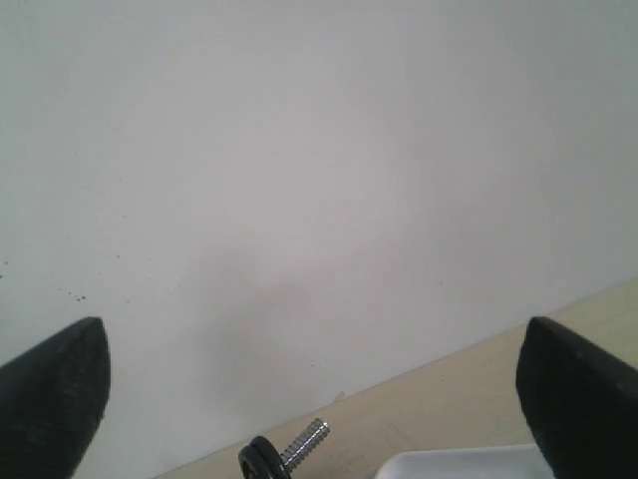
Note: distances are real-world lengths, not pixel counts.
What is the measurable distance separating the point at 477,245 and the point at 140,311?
0.51 metres

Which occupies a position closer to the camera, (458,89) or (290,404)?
(458,89)

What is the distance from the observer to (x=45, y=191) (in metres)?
0.74

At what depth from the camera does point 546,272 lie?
0.66 metres

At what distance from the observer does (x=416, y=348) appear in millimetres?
711

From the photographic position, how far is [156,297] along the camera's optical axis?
0.76 m

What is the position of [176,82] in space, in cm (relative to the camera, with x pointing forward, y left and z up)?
(66.8, 18.9, 18.4)

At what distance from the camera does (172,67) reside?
663 millimetres

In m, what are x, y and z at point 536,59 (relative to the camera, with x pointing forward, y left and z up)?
(0.594, -0.264, 0.190)

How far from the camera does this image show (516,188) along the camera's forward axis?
633mm

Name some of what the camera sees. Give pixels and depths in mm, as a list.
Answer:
- tray (468, 465): 494 mm

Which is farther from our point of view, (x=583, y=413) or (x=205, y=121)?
(x=205, y=121)

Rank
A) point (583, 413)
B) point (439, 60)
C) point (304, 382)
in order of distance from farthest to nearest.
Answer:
1. point (304, 382)
2. point (439, 60)
3. point (583, 413)

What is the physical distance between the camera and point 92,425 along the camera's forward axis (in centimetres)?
11.1

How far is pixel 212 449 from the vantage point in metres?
0.81

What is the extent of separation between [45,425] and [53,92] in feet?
2.35

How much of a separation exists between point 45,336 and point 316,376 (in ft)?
1.46

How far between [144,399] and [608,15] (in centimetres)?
84.5
